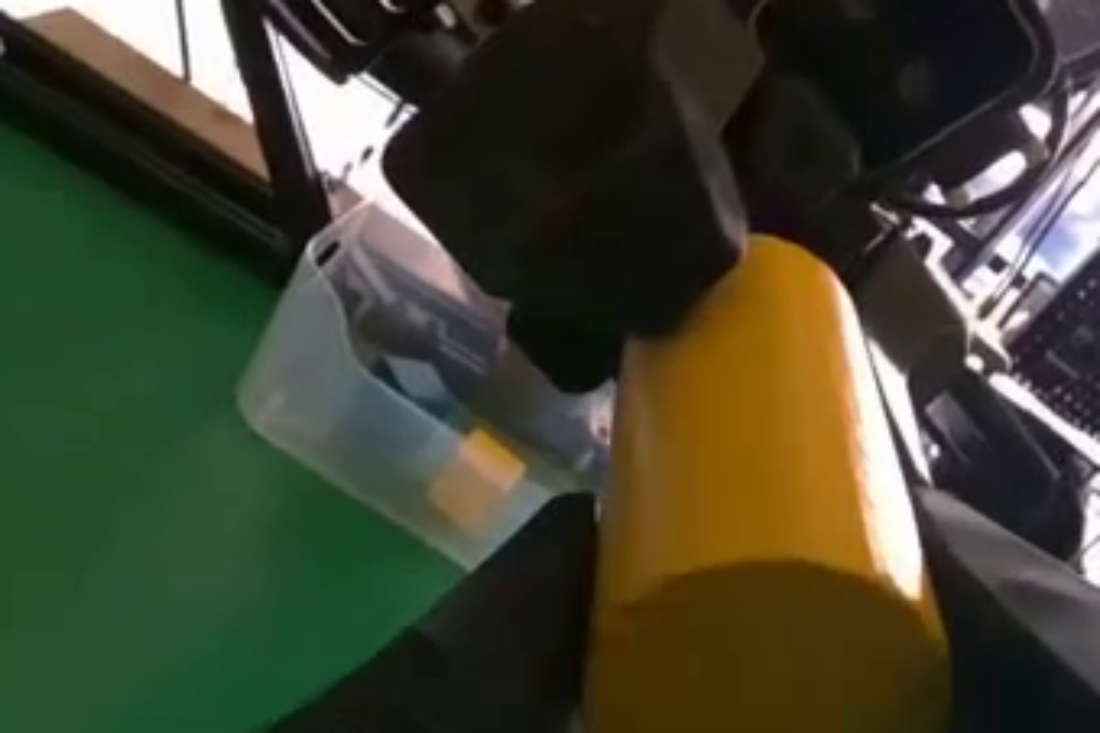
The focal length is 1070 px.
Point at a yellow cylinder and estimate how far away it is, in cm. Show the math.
Pixel: (770, 643)
Edges: (605, 531), (916, 531)
Size in pixels = 916 - 605 = 311 px
True size ≈ 2.6 cm
Distance from the camera = focal length · true size / size in pixels = 1070 · 2.6 / 311 = 8.9 cm
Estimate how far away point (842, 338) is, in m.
0.114
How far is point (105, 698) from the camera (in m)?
0.318
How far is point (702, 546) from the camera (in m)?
0.081
